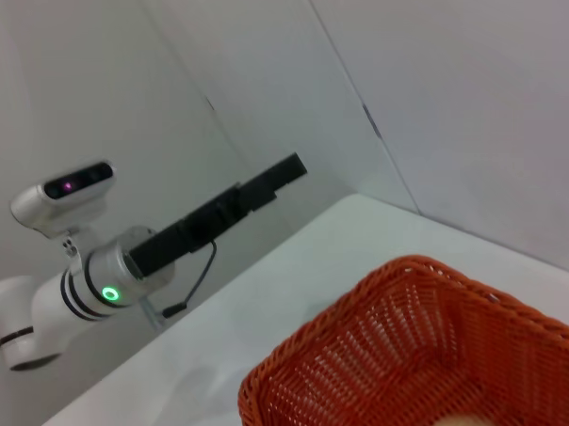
does the surface at (299, 253) exceed 0.42 m in distance from the camera
(A) Yes
(B) No
(A)
Who's closer to the camera, the surface at (462, 146) or the surface at (377, 135)?
(A) the surface at (377, 135)
(B) the surface at (462, 146)
(B)
Tell me the distance between the surface at (263, 301) and the surface at (299, 253).
(A) 0.047 m
(B) 0.099 m
(B)
How far from the camera would you say the surface at (237, 351) is?
(A) 0.429 m
(B) 0.152 m
(C) 0.721 m
(D) 0.255 m
(C)
